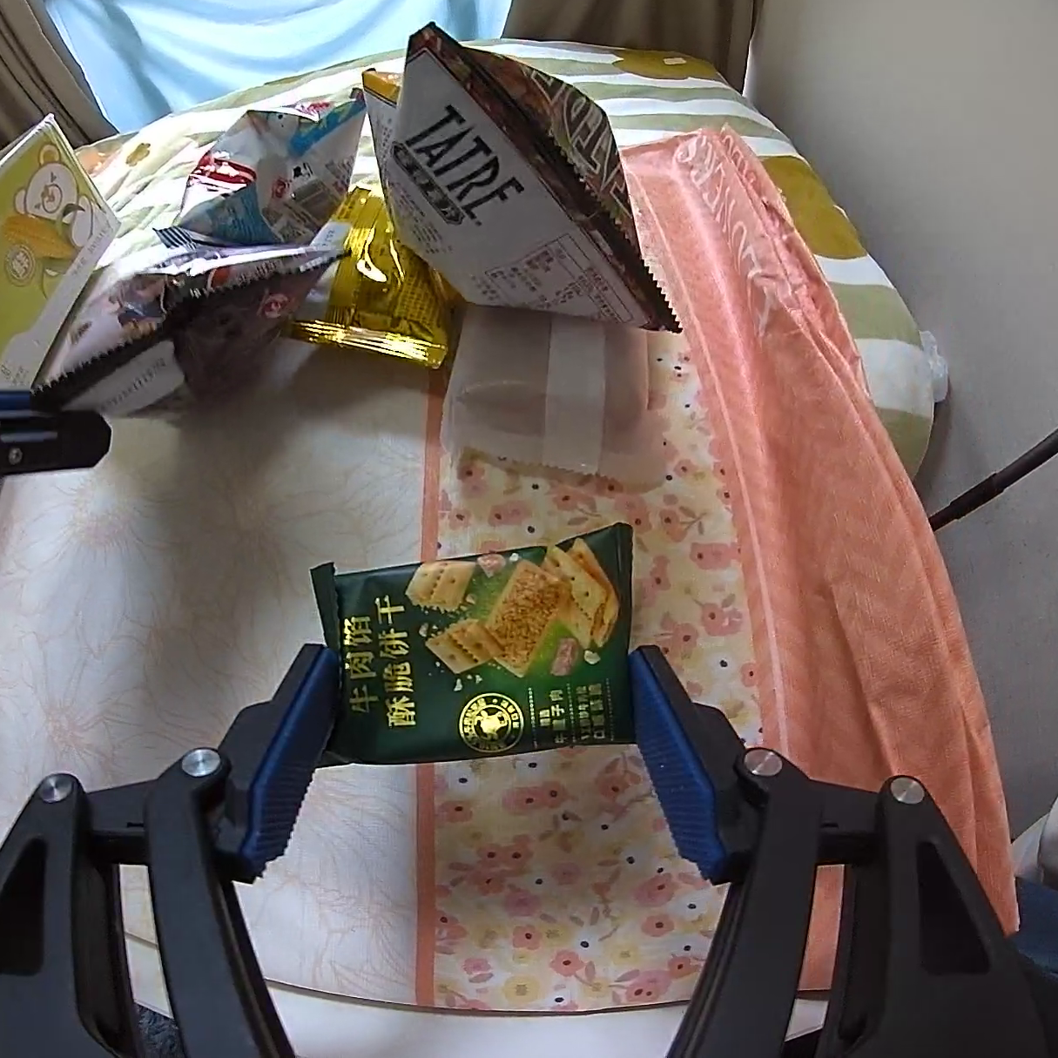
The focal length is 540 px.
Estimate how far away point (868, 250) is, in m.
0.63
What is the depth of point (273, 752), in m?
0.08
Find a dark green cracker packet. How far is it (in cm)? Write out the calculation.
Location: (502, 650)
Edge pixels: (341, 661), (629, 632)
Span in the image = √((629 - 341)² + (661 - 632)²) = 289 px
Real span ≈ 6.6 cm
Distance = focal length · real span / span in the image = 540 · 6.6 / 289 = 12.3 cm
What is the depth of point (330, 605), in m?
0.12
